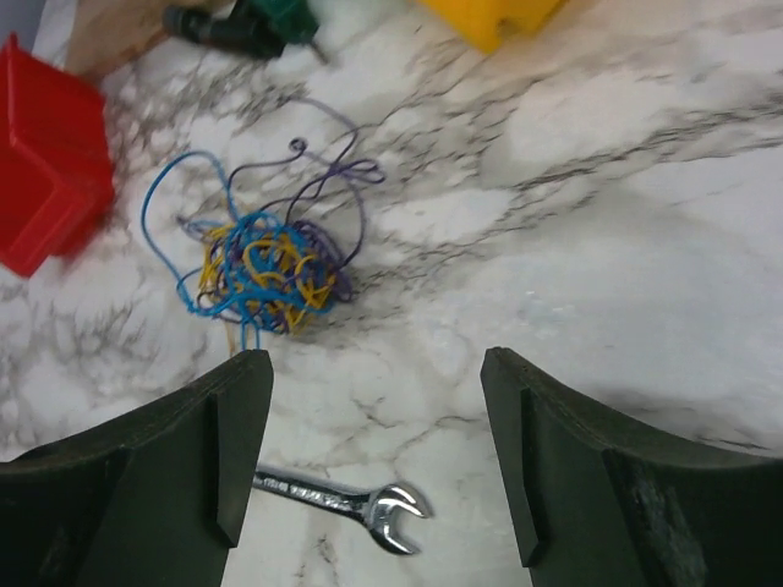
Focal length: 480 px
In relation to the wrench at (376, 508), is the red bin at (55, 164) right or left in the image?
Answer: left
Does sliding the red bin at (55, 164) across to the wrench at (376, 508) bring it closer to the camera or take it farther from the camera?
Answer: closer
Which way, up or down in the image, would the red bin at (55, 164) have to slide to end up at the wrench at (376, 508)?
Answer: down
